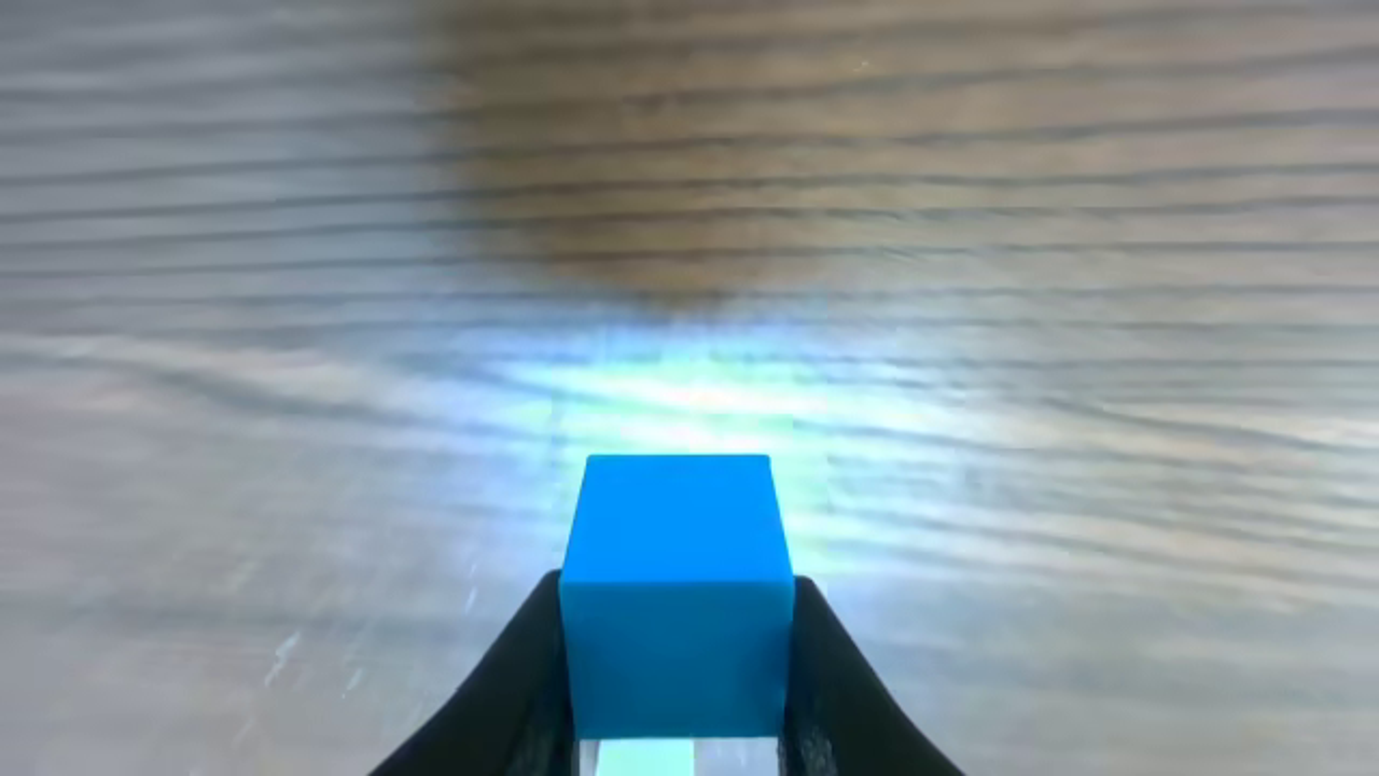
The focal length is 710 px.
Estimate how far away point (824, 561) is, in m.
0.178
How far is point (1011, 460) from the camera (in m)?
0.168
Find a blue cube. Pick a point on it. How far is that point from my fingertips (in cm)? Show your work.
Where the fingertips would meet: pixel (688, 612), depth ≈ 9.9 cm
Blue cube: pixel (677, 578), depth ≈ 7.8 cm
Forward = object depth - fingertip depth = 7.8 - 9.9 = -2.1 cm
Right of the fingertips ≈ -0.1 cm
Down from the fingertips ≈ -1.0 cm
Total distance = sqrt(forward^2 + right^2 + down^2) = sqrt((-2.1)^2 + (-0.1)^2 + (-1.0)^2) = 2.3 cm
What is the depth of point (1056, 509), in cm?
17.3
